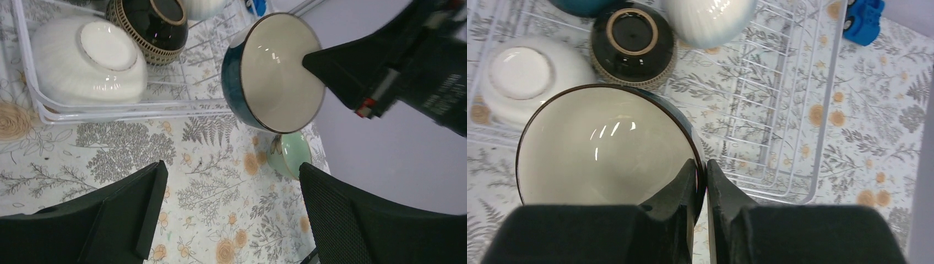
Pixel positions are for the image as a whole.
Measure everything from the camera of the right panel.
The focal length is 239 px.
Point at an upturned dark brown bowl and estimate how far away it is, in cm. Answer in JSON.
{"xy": [633, 41], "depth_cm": 25.9}
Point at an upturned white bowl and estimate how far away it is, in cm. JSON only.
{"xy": [522, 77], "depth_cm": 22.9}
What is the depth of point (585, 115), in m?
0.150
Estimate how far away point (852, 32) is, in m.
0.415
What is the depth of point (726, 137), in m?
0.371
